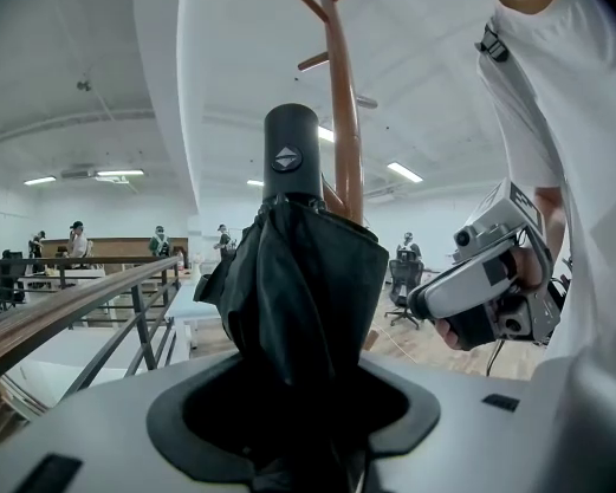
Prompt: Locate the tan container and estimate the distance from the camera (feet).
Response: The camera can't see the tan container from here.

Prompt: depth from camera for the spot at (388, 121)
Response: Roughly 11 feet from the viewpoint.

Prompt: What's the depth to the railing?
Response: About 2 feet from the camera.

Prompt: Measure the straight-line distance from the spot at (170, 143) to the spot at (422, 313).
Response: They're about 9 feet apart.

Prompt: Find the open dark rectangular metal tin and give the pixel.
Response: The camera can't see the open dark rectangular metal tin from here.

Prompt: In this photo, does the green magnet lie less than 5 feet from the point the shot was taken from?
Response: I can't tell, because I don't see any green magnet.

